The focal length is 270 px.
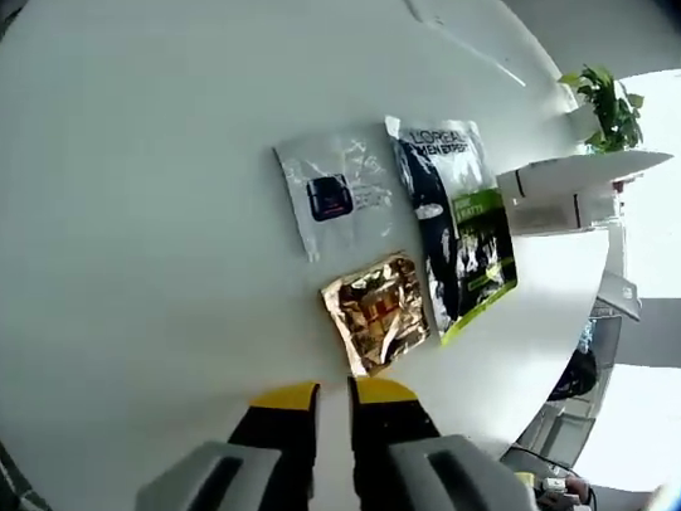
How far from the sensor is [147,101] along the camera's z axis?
0.295ft

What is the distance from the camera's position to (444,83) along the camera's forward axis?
0.190 m

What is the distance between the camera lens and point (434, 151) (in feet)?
0.548

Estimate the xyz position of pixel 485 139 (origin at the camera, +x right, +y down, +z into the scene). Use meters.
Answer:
(0.142, -0.113, 0.213)

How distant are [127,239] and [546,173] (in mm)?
267

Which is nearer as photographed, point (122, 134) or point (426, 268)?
point (122, 134)

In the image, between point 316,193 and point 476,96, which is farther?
point 476,96

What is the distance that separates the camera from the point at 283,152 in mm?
123

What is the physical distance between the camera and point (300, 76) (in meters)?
0.128

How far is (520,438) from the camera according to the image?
0.901 feet

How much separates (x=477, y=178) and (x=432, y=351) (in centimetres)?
13.9

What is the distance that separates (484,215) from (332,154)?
13.2 cm

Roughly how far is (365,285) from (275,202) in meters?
0.063

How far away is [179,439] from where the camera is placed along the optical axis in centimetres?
9.2

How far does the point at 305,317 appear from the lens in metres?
0.127

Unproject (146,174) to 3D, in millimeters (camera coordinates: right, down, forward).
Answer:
(-88, -37, 93)

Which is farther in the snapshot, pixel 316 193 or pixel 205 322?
pixel 316 193

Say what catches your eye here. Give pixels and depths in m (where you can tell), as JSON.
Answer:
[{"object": "potted plant", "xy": [612, 106]}, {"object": "white table", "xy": [139, 208], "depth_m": 0.092}]
